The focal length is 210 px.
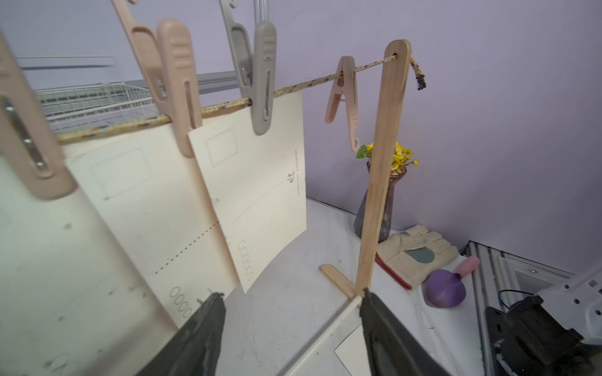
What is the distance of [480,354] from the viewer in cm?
39.8

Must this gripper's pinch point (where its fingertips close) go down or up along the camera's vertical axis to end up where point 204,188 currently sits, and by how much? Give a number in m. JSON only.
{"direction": "up", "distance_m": 0.048}

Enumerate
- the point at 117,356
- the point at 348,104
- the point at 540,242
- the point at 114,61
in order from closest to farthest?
the point at 117,356, the point at 348,104, the point at 114,61, the point at 540,242

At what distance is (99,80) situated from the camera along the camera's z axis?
0.373 meters

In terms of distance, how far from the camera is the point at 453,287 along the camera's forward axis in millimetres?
484

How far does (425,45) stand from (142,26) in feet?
1.988

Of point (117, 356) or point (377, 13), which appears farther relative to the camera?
point (377, 13)

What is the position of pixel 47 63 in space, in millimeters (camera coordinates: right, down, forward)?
(-375, -171, 317)

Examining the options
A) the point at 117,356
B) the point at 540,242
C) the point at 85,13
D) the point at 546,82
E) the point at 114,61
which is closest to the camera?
the point at 117,356

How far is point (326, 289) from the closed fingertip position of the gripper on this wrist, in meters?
0.450

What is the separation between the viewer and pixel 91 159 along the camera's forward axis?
8.6 cm

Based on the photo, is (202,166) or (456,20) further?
(456,20)

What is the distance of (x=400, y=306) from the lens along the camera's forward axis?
0.468m

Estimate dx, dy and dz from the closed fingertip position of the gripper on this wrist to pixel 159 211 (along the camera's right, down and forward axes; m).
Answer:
(-0.074, -0.037, 0.019)

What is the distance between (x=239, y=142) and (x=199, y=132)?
0.096 ft

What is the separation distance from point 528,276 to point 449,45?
1.879ft

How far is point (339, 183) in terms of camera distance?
0.781m

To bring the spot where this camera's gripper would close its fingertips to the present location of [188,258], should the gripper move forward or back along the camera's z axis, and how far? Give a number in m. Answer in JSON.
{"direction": "forward", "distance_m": 0.042}

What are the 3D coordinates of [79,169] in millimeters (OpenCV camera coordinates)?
(-86, -6, 83)

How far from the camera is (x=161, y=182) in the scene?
11.1 cm

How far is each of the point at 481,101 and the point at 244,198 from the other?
61.1 cm

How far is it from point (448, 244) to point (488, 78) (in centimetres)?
41.0

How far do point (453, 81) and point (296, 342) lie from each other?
64.5cm

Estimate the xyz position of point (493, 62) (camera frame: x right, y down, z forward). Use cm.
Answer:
(42.9, -24.8, 45.8)

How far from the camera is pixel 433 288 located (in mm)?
487

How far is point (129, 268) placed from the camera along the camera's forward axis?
0.374ft

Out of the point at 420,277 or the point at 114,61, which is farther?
the point at 420,277
